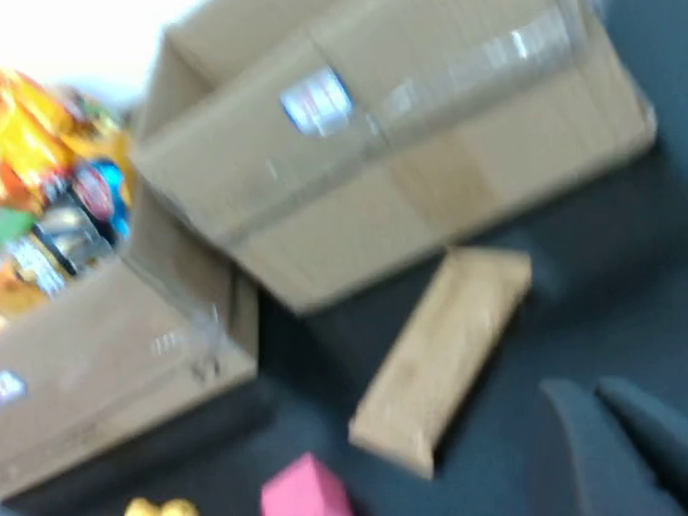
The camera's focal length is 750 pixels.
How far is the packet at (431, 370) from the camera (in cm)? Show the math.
Actual span ≈ 14.4 cm
Opposite edges: (386, 458), (494, 249)
Span in pixels = √((494 - 386)² + (458 - 249)²) = 235 px
Distance from the camera = focal length · actual span / span in pixels = 750 · 14.4 / 235 = 46.0 cm
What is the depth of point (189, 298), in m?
0.492
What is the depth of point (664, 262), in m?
0.386
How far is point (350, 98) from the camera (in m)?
0.432
